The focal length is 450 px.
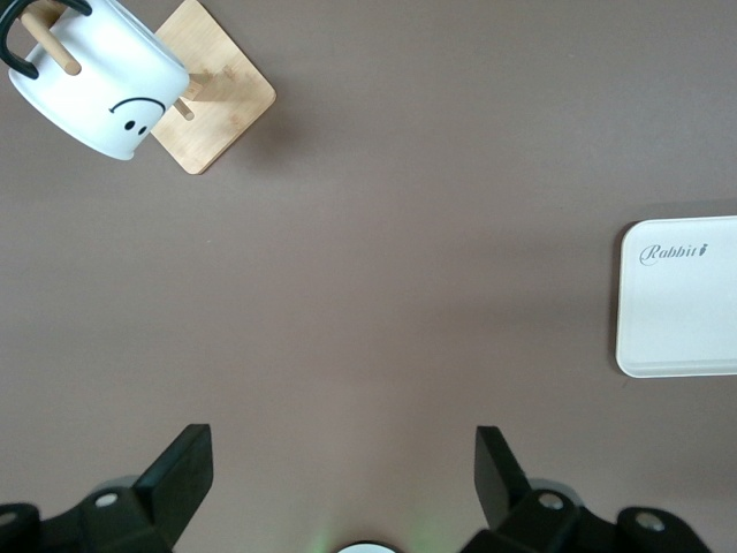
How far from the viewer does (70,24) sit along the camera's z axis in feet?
0.985

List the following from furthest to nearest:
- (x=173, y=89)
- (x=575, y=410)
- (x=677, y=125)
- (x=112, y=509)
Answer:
(x=575, y=410), (x=677, y=125), (x=173, y=89), (x=112, y=509)

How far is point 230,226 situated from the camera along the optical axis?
0.618 m

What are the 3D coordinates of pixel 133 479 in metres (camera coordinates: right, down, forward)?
(-0.378, 0.314, 0.700)

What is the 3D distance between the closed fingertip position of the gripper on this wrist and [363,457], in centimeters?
55.2

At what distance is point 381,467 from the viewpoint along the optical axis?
0.678 metres

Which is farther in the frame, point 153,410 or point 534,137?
point 153,410

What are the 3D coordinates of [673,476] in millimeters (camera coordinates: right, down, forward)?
(449, 291, 660)

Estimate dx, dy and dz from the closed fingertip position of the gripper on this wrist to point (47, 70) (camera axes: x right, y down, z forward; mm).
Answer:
(-217, -209, 146)

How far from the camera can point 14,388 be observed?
678 millimetres

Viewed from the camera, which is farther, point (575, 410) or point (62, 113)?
point (575, 410)

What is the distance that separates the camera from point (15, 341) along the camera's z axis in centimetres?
66.4

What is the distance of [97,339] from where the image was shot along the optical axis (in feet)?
2.159

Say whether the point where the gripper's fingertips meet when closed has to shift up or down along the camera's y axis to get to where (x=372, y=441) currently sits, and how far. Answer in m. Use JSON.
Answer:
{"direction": "down", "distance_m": 0.179}

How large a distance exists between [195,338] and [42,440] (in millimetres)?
311

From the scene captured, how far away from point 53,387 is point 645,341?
0.873 metres

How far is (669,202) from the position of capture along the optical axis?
23.10 inches

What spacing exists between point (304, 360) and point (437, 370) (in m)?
0.193

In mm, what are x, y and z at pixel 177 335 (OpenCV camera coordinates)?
(-285, 80, 652)

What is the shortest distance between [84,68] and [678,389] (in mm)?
779

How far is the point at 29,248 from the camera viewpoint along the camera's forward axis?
63.7 cm

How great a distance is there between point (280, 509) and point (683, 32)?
2.840ft

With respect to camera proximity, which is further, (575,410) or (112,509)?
(575,410)

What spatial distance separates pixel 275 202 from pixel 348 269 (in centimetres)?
13.5

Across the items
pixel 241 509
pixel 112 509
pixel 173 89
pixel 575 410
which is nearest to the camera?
pixel 112 509

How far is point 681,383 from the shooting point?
63.2 centimetres

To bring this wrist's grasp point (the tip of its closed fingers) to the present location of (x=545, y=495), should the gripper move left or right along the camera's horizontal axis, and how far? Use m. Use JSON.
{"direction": "right", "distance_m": 0.052}
